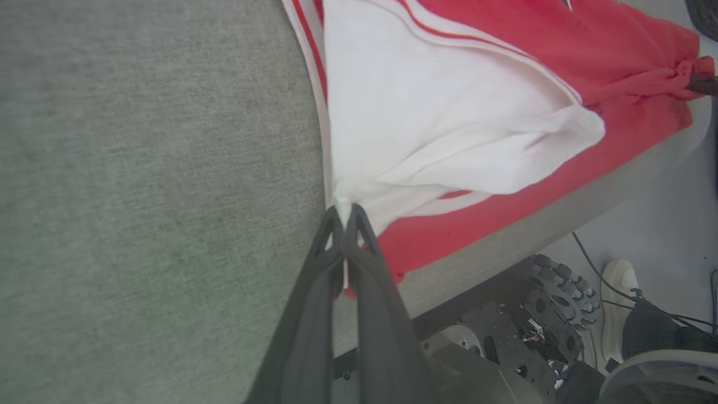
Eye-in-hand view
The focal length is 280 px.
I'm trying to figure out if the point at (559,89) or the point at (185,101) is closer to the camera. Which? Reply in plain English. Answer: Between the point at (559,89) and the point at (185,101), the one that comes first in depth is the point at (185,101).
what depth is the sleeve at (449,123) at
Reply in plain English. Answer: The distance between the lens and the sleeve at (449,123) is 148 millimetres.
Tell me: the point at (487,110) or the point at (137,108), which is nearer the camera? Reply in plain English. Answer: Of the point at (487,110) and the point at (137,108), the camera is closer to the point at (137,108).
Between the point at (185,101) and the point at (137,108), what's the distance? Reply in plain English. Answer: The vector from the point at (185,101) to the point at (137,108) has a length of 17 millimetres.
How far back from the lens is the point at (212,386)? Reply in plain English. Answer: Along the camera's viewing axis, the point at (212,386) is 120 millimetres out.
